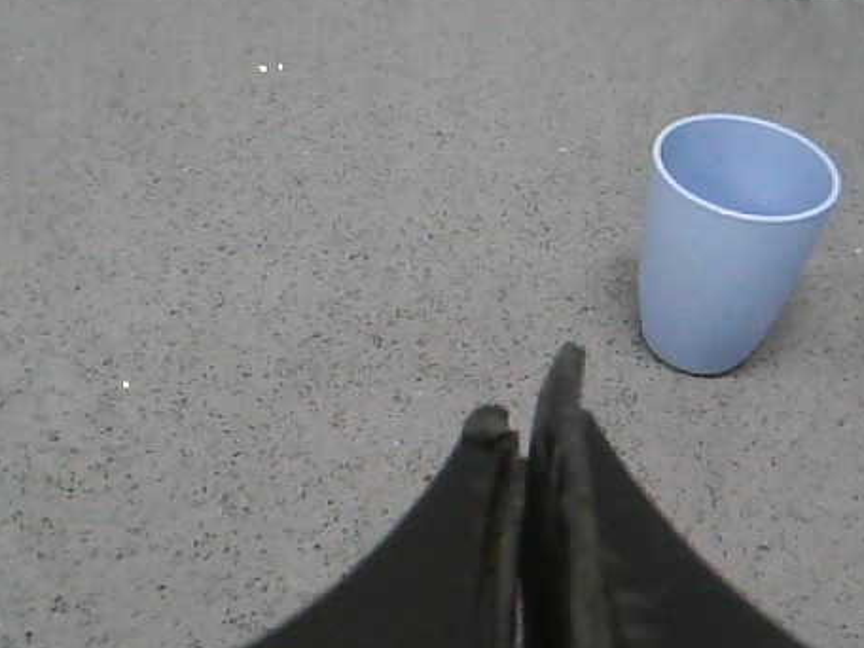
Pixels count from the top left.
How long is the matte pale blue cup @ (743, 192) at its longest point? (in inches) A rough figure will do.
About 5 inches.
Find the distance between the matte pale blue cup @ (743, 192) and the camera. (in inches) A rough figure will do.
About 17 inches.
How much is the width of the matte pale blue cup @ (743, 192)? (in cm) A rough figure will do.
About 7 centimetres.
